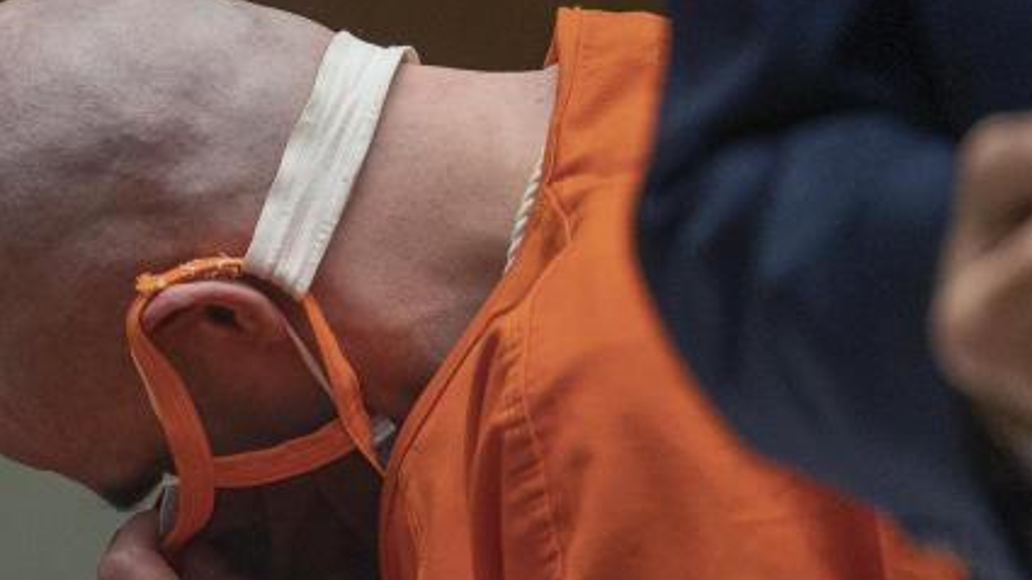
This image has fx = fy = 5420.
- How wide is the orange mask ear loop at column 190, row 418 from the gripper's point of view, in m? Roughly is fine.
- 0.1 m
- How far off is the orange face mask at column 287, row 270 from whoever took this picture?
A. 3.7 m
B. 1.1 m
C. 2.1 m
- C.
- How long is the orange face mask at column 287, row 270 in actual size, in m? Roughly is fine.
- 0.2 m
